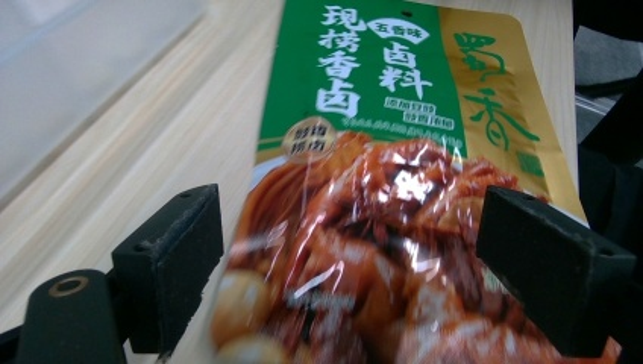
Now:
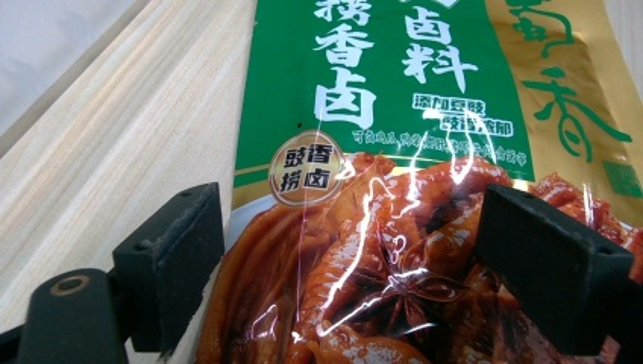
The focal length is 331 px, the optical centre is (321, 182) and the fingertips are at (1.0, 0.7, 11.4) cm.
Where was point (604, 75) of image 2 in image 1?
[524, 96]
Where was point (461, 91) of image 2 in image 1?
[419, 98]
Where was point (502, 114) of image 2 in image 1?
[447, 115]
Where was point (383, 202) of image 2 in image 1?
[361, 161]
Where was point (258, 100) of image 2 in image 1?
[277, 96]
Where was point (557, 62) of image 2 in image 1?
[490, 85]
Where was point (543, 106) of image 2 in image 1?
[476, 113]
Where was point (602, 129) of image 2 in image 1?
[519, 131]
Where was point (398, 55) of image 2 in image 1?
[376, 73]
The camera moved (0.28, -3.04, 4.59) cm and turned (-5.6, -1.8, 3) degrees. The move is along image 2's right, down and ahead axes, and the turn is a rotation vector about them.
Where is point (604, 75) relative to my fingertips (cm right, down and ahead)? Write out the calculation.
In image 1: (524, 96)
Lens distortion: small
With the camera's turn undone = (524, 96) rotated by (5.6, 1.8, -3) degrees = (540, 47)
Disparity in x = 540 - 604 = -64 px
Pixels from centre = 540 - 321 = 219 px
Depth = (focal length · move right - pixels from centre · move ahead) / disparity = (331 · 0.28 - 219 · 4.59) / (-64) = (92.68 - 1005.21) / (-64) = -912.53 / (-64) = 14.3 cm
Right of the camera ≈ 12.4 cm
Down from the camera ≈ -4.7 cm
Offset = (right, down, depth) - fingertips = (12.4, -4.7, 14.3) - (1.0, 0.7, 11.4) = (11.4, -5.4, 2.9) cm
If I closed now, would that point be between the fingertips? no
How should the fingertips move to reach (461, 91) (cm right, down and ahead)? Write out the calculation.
In image 1: (419, 98)
Lens distortion: small
With the camera's turn undone = (419, 98) rotated by (5.6, 1.8, -3) degrees = (428, 56)
Disparity in y = 56 - 91 = -35 px
Pixels from centre = 56 - 182 = -126 px
Depth = (focal length · move down - pixels from centre · move ahead) / disparity = (331 · (-3.04) - (-126) · 4.59) / (-35) = (-1006.24 - (-578.34)) / (-35) = -427.9 / (-35) = 12.2 cm
Right of the camera = (x - centre x) · depth / focal length = (461 - 321) · 12.2 / 331 = 5.2 cm
Down from the camera = (y - centre y) · depth / focal length = (91 - 182) · 12.2 / 331 = -3.4 cm
Offset = (right, down, depth) - fingertips = (5.2, -3.4, 12.2) - (1.0, 0.7, 11.4) = (4.2, -4.1, 0.8) cm
If I closed now, would that point be between the fingertips? no
